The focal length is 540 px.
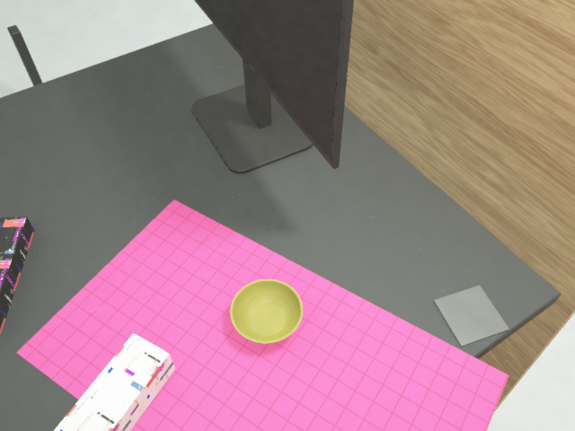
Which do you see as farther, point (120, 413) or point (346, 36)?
point (120, 413)

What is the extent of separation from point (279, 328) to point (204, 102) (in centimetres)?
50.4

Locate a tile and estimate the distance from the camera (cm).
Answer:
(471,315), 74.9 cm

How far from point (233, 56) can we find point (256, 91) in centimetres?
26.9

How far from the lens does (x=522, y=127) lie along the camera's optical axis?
32.18 inches

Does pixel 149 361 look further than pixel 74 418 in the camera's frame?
Yes

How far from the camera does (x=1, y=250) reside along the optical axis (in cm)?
78.9

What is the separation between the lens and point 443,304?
29.95 inches

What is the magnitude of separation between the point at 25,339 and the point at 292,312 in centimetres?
36.7

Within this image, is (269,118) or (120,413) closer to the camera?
(120,413)

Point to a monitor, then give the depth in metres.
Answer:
[291, 70], 0.737 metres

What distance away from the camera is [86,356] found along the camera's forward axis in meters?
0.72

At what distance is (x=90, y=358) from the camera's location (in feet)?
2.35

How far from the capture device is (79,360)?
0.71m

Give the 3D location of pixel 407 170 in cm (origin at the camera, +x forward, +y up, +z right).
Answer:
(93.4, 7.9, 20.8)

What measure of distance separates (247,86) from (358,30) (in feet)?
0.87

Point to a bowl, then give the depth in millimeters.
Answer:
[266, 311], 755 millimeters

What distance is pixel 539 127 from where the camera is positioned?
31.10 inches

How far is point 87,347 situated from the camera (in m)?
0.73

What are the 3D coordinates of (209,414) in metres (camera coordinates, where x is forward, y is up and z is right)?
(0.668, -0.247, -0.097)
